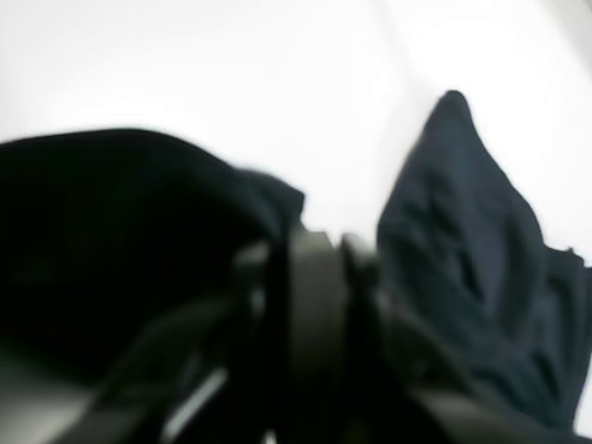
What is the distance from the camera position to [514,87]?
45.3cm

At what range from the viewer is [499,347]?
332mm

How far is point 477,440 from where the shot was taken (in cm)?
7.0

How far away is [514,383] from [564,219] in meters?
0.162

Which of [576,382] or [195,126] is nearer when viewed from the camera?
[195,126]

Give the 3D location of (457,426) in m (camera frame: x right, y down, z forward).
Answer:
(0.019, 0.024, 0.073)

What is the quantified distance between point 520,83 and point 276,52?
0.215 meters

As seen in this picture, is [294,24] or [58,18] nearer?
[58,18]

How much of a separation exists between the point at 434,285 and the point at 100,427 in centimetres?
26.2

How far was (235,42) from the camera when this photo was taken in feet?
1.006

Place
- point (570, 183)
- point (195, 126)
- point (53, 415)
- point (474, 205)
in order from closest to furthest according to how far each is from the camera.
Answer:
point (53, 415) → point (195, 126) → point (474, 205) → point (570, 183)

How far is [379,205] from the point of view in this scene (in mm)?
334

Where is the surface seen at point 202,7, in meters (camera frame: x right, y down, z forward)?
(-0.041, -0.092, 0.300)

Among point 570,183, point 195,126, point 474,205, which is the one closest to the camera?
point 195,126

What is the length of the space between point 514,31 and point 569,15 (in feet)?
0.326

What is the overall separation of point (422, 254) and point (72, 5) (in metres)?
0.187

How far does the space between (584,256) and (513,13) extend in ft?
0.579

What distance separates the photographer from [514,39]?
473 mm

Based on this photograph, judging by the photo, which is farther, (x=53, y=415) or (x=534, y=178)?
(x=534, y=178)

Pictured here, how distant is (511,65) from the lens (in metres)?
0.460

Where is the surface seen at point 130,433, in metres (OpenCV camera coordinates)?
(-0.019, 0.024, 0.071)

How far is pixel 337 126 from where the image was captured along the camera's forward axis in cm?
33.3

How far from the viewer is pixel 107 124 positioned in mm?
254
